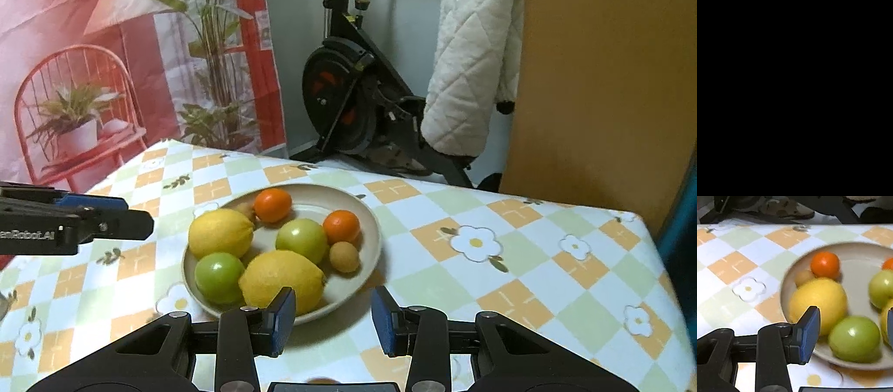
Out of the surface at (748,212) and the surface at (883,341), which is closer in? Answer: surface at (883,341)
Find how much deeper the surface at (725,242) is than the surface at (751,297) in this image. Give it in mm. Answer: 82
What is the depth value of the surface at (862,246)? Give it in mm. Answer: 364
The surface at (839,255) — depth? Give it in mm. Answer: 365
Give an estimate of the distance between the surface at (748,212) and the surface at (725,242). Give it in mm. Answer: 980
